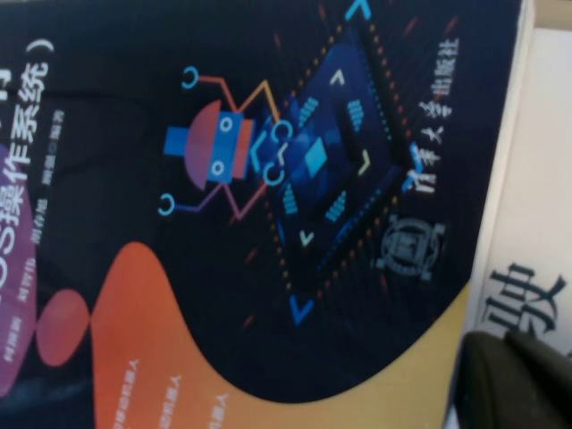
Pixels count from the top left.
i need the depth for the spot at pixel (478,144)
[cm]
The spot at pixel (478,144) lies at roughly 14cm from the camera.

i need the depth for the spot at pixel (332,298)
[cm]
The spot at pixel (332,298) lies at roughly 15cm from the camera.

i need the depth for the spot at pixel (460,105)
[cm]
The spot at pixel (460,105) lies at roughly 14cm from the camera.

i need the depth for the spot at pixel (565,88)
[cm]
The spot at pixel (565,88) lies at roughly 14cm from the camera.

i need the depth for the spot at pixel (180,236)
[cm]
The spot at pixel (180,236) lies at roughly 18cm from the camera.

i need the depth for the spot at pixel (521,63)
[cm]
The spot at pixel (521,63) lies at roughly 14cm from the camera.

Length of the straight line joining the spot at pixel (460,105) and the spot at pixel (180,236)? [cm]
The real-world distance between the spot at pixel (460,105) and the spot at pixel (180,236) is approximately 10cm.

